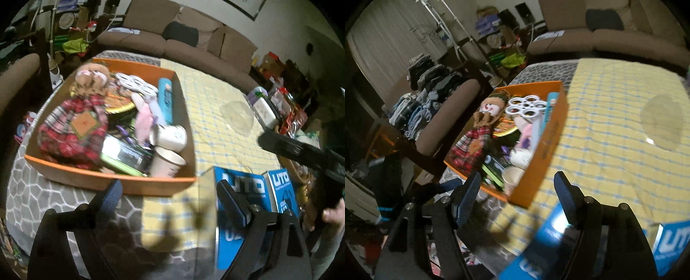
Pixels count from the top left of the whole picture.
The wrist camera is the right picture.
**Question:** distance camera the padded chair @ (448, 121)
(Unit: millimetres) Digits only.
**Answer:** 848

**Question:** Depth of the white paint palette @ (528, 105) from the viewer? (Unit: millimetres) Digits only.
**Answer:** 356

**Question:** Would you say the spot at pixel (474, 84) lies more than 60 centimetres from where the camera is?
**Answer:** Yep.

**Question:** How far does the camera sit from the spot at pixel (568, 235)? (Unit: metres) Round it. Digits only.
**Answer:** 0.14

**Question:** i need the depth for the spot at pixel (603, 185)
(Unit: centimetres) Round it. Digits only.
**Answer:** 21

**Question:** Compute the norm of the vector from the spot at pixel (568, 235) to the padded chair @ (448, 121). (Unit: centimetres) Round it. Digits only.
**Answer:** 93

